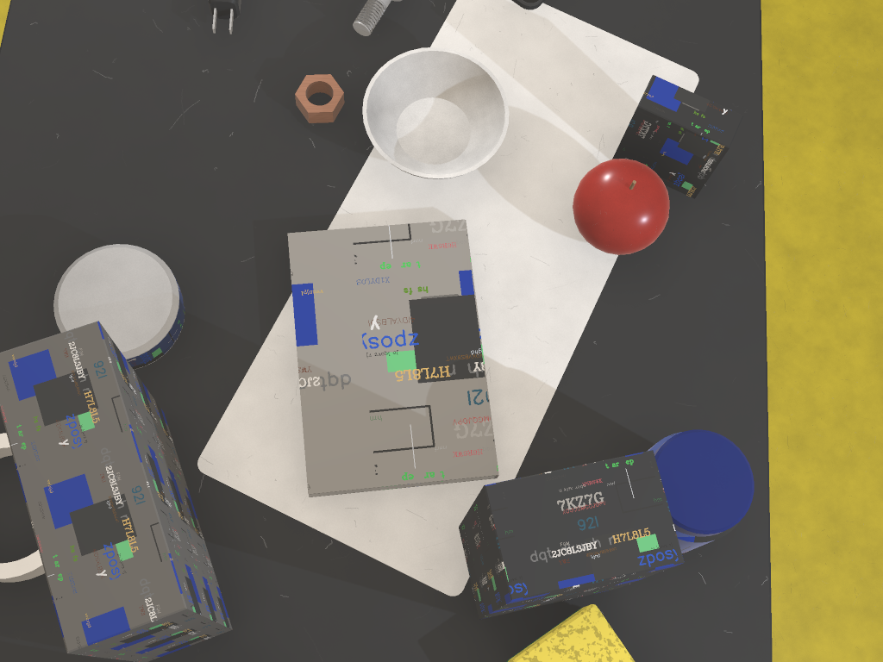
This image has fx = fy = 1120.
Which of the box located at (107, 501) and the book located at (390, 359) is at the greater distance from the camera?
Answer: the book
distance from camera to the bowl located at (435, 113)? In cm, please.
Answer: 86.4 cm
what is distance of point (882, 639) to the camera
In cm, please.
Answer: 163.5 cm
